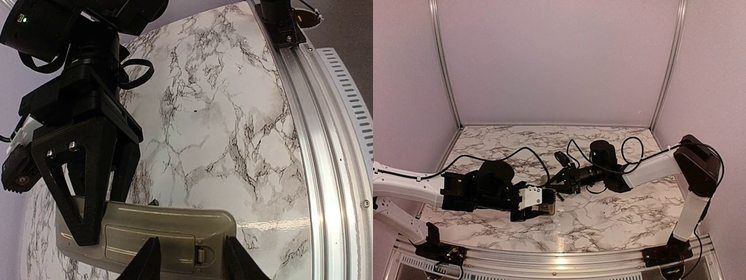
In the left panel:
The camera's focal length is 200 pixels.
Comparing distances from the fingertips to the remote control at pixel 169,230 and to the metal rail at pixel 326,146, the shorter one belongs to the remote control.
